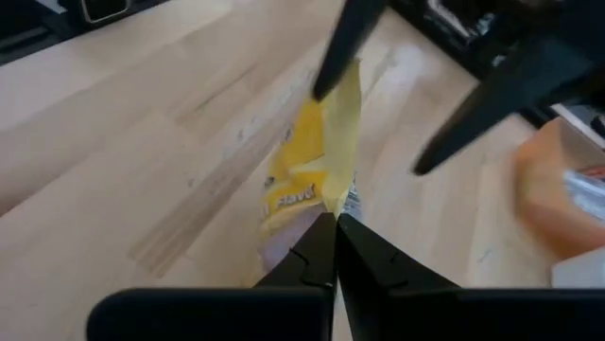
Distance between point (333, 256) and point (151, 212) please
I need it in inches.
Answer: 7.1
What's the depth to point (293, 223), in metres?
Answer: 0.123
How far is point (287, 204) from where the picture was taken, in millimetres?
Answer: 129
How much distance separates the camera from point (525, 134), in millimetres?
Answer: 531
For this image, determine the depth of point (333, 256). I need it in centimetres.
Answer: 7.2
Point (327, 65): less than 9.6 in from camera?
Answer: Yep.
